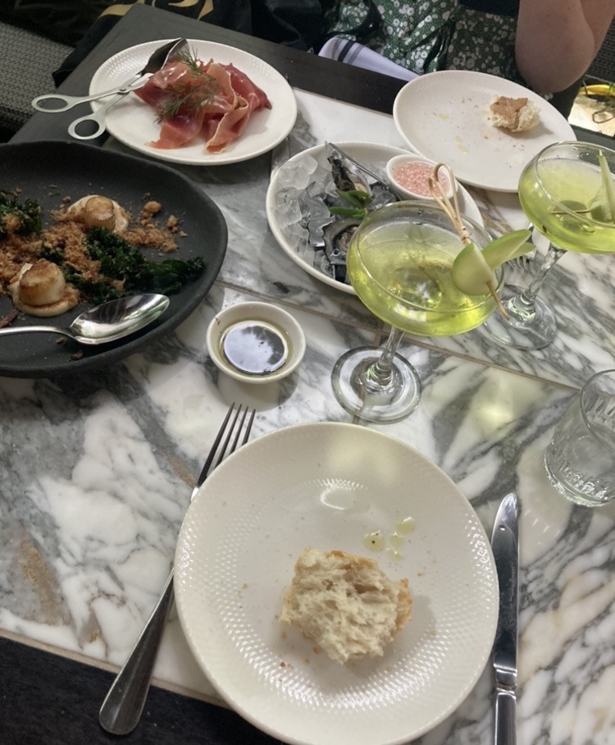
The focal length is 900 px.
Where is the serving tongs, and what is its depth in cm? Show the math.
Pixel: (116, 93)
Opposite edges: (38, 111), (186, 42)
Span in the image = sqrt((186 - 38)^2 + (111 - 42)^2) = 163 px
Physical span: about 16.3 cm
Distance = focal length * physical span / span in the image = 900 * 16.3 / 163 = 90.0 cm
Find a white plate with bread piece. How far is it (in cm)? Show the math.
Pixel: (475, 127)
Opposite edges: (393, 106), (575, 139)
Span in the image = sqrt((575 - 393)^2 + (139 - 106)^2) = 185 px
Physical span: about 19.7 cm
Distance = focal length * physical span / span in the image = 900 * 19.7 / 185 = 95.8 cm
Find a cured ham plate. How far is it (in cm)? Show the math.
Pixel: (194, 153)
Opposite edges: (91, 93), (296, 115)
Span in the image = sqrt((296 - 91)^2 + (115 - 93)^2) = 206 px
Physical span: about 20.8 cm
Distance = focal length * physical span / span in the image = 900 * 20.8 / 206 = 90.9 cm
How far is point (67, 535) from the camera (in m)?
0.636
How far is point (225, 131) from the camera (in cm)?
88.3
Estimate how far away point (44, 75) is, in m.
1.160
